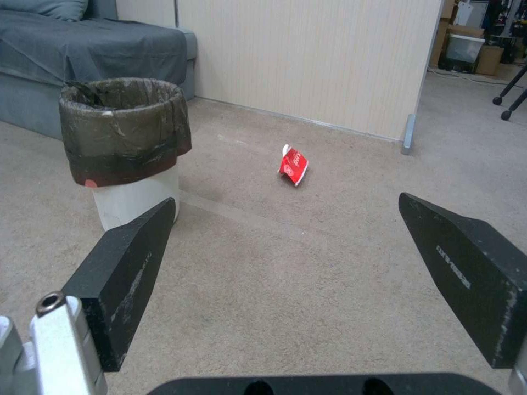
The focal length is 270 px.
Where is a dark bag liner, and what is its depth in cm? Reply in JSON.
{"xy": [125, 125], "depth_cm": 53.1}
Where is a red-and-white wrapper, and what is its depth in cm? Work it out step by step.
Position in the image: (293, 166)
Endpoints: (285, 173), (299, 152)
Apparent size = sqrt((299 - 285)**2 + (173 - 152)**2) = 25 px
Physical size ~ 9.1 cm
Distance = focal length * physical size / apparent size = 270 * 9.1 / 25 = 98.3 cm
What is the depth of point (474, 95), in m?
2.333
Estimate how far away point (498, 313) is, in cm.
7.8
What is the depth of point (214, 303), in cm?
52.9
